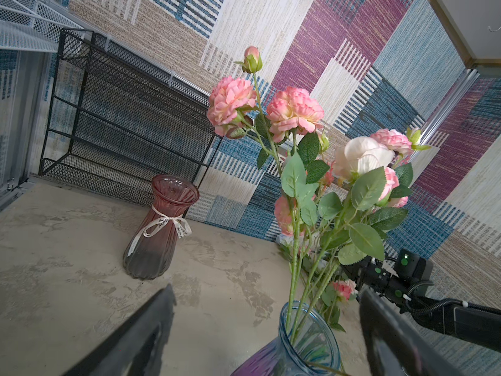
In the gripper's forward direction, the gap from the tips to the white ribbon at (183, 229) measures 30.2 cm.
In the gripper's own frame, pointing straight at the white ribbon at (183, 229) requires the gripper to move down.
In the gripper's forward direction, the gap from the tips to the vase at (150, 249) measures 28.6 cm.
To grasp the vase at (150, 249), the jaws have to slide left.
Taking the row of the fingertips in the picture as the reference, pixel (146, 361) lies below it.
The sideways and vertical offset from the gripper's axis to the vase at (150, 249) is 24.6 cm left and 23.8 cm down.
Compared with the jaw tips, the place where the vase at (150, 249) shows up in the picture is higher.
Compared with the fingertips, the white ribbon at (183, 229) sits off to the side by 17.4 cm left.
